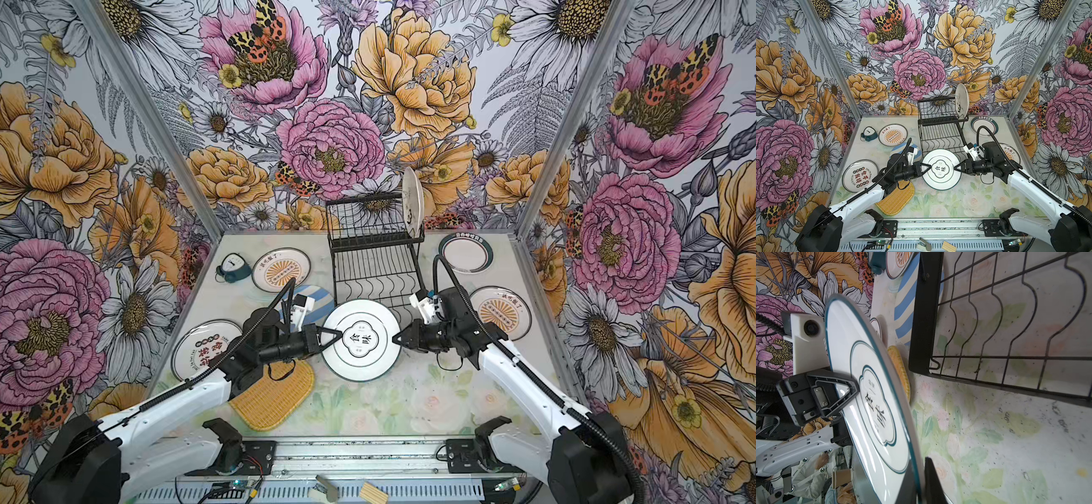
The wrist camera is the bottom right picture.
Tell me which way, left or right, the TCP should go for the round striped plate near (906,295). left
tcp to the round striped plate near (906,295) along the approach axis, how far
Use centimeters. about 39.3 centimeters
